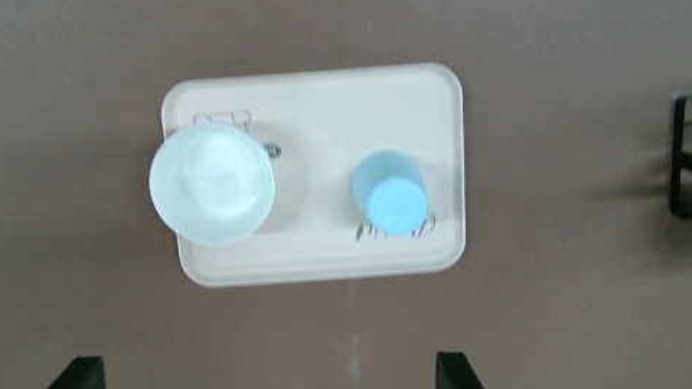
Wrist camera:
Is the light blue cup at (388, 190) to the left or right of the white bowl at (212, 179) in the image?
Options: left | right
right
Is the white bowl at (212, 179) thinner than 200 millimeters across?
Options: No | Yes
Yes
